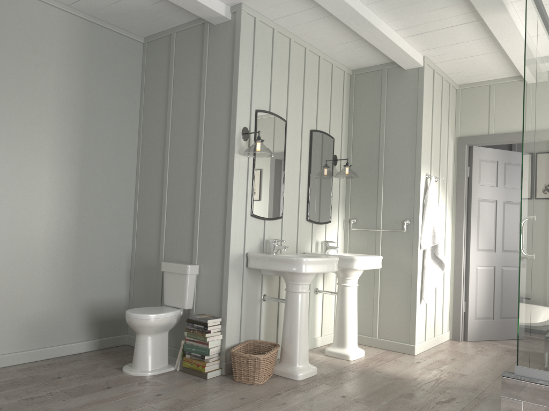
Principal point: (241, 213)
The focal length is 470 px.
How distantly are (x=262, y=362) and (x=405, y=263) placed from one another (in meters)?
1.90

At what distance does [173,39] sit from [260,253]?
6.46ft

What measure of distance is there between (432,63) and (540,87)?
256cm

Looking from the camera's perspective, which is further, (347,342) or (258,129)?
(347,342)

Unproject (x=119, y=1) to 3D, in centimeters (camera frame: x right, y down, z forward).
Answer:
(-94, -163, 364)

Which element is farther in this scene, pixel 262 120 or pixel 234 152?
pixel 262 120

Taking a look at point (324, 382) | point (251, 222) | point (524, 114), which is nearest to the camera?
point (524, 114)

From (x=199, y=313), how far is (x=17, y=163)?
1754mm

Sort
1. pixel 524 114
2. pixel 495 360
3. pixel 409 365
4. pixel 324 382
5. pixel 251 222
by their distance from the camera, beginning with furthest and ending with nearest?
1. pixel 495 360
2. pixel 409 365
3. pixel 251 222
4. pixel 324 382
5. pixel 524 114

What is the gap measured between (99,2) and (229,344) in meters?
2.80

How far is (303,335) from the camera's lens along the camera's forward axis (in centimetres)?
353

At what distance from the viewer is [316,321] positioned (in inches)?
176

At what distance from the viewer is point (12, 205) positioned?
3.45 metres

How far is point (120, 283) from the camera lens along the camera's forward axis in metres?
4.17

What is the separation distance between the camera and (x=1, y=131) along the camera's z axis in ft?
11.1

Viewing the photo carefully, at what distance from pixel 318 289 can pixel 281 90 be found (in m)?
1.84

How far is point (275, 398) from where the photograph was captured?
3.03 meters

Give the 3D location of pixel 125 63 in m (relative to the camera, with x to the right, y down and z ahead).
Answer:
(-1.02, -1.32, 4.19)

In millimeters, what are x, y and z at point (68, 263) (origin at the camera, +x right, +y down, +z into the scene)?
(-1382, 402, 3795)

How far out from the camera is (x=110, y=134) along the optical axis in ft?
13.4

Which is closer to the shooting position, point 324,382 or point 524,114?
point 524,114

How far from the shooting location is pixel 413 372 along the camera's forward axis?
3774 millimetres

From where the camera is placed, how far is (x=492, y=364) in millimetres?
4161
